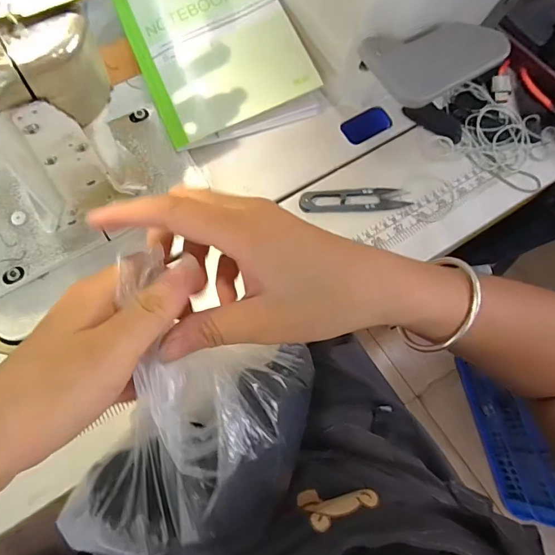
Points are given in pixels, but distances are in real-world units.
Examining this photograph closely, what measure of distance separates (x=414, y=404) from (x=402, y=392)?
0.040 meters

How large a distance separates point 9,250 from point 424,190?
1.210 feet

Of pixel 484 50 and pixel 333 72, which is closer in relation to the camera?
pixel 484 50

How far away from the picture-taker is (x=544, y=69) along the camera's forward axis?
0.426 metres

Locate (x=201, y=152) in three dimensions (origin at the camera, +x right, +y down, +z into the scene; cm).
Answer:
(-7.2, -11.7, 37.2)

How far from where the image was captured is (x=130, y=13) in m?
0.390

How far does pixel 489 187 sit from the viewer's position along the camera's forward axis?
0.398m

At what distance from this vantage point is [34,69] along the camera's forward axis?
0.183 m

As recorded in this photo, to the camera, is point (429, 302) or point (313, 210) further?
point (313, 210)

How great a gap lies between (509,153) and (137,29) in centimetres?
38.4

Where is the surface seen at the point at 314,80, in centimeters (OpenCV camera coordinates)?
(3.3, -17.9, 36.7)

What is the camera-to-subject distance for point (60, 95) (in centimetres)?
20.3

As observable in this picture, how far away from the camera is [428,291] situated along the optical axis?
0.209 metres

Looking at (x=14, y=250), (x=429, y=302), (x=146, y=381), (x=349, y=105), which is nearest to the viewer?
(x=146, y=381)

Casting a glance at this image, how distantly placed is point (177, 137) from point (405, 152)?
0.724ft

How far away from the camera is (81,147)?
24.5 cm

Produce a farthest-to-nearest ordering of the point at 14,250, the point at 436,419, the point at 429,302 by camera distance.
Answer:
the point at 436,419
the point at 14,250
the point at 429,302

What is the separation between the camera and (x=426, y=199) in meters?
0.391

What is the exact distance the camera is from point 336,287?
7.66 inches

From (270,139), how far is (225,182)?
6.3cm

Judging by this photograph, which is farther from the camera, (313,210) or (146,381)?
(313,210)

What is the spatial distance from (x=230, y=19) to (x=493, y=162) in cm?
28.7

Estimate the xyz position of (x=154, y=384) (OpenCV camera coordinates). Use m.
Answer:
(-0.058, 0.049, 0.187)
